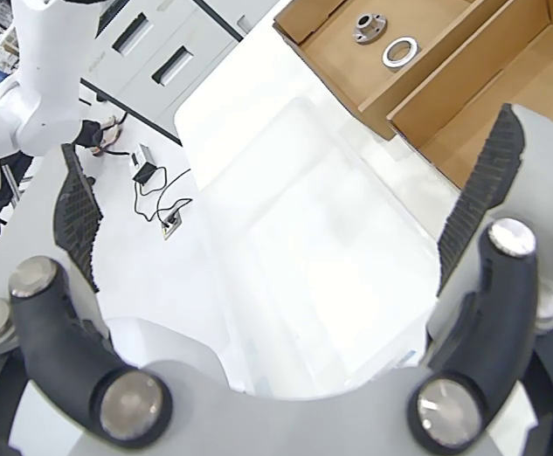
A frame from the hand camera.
Input: What's the distance to the point at (181, 454) from the camera position? Answer in a sentence.
Output: Seen from the camera, the point at (181, 454) lies at a depth of 6.2 cm.
Input: Is it the case that the point at (431, 86) is closer to the camera than the point at (335, 182)?
Output: Yes
Input: The point at (58, 183) — depth? Answer in a sentence.
Output: The scene depth at the point at (58, 183) is 10.2 cm.
Input: Guess how far the point at (524, 50) is from the lens. Answer in a sentence.
Output: Relative to the camera, the point at (524, 50) sits at a depth of 41.3 cm.
Input: How far off is the point at (181, 454) from the point at (13, 355)? Answer in a sentence.
Output: The distance of the point at (13, 355) from the point at (181, 454) is about 4.3 cm.
Input: What's the camera depth reading for the point at (346, 294)? Answer in a sentence.
Output: Judging by eye, the point at (346, 294) is 46.5 cm from the camera.
Input: The point at (335, 182) is how far from the point at (524, 50)? Answer in a sentence.
Output: The estimated distance from the point at (335, 182) to the point at (524, 50) is 26.8 cm.
